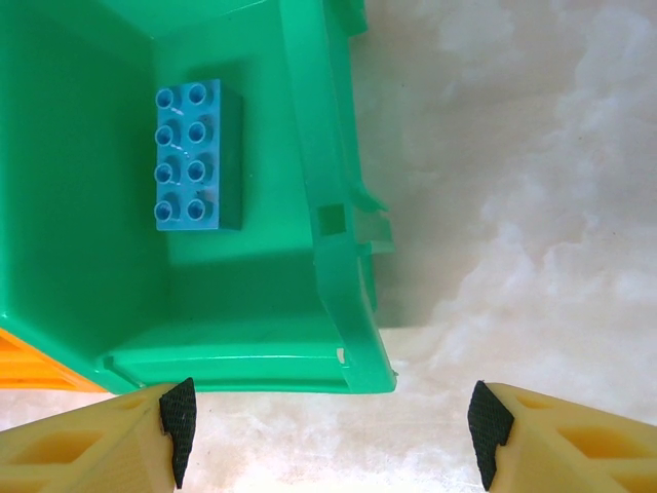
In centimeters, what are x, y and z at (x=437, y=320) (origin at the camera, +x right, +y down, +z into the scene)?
(4.4, 2.8, 16.3)

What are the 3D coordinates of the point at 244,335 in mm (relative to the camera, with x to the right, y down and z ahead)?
(-31, 32, 151)

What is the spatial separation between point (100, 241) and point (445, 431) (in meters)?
0.158

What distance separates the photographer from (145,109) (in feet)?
0.631

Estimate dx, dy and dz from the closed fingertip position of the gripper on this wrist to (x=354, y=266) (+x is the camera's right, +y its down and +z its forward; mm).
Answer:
(5, -32, 0)

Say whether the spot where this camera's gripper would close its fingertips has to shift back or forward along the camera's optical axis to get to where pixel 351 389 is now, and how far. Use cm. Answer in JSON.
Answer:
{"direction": "forward", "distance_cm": 4.5}

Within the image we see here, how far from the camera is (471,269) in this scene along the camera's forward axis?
159 mm

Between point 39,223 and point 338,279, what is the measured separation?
0.365 feet

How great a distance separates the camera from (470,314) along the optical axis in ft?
0.521

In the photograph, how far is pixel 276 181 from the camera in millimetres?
181

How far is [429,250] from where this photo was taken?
0.537 ft

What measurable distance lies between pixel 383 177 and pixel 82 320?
5.09 inches

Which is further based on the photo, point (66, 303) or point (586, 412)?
point (66, 303)

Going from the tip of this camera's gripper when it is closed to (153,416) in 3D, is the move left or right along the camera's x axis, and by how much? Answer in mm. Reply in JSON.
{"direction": "left", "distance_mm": 34}

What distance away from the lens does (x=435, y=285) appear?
16.3 cm

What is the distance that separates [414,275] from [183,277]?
0.358 feet

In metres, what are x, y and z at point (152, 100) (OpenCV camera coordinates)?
(-0.087, -0.074, 0.198)

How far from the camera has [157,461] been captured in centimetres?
7.7

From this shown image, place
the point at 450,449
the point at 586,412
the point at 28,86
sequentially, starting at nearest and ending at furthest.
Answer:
the point at 586,412, the point at 28,86, the point at 450,449

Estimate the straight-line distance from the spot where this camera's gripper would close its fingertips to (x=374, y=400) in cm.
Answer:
8.4

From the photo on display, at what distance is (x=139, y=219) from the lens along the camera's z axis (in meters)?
0.181

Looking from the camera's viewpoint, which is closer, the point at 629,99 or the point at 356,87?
the point at 629,99

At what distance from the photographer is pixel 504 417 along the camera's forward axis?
7.6cm

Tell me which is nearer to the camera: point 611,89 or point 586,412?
point 586,412

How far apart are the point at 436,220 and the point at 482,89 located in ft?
0.177

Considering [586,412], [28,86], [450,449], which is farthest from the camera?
[450,449]

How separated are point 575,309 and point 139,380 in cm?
16.9
